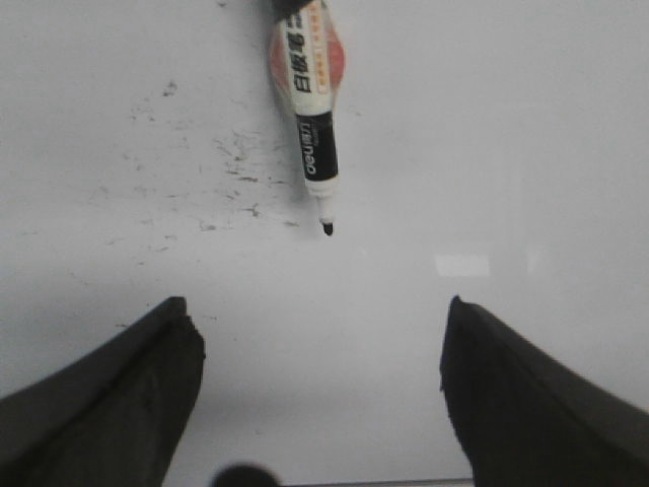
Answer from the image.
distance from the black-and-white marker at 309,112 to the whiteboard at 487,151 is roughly 9.1 centimetres
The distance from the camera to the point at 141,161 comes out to 22.4 centimetres.
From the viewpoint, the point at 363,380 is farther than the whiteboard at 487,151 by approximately 7.6 centimetres.
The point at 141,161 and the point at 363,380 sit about 18.2 centimetres from each other.
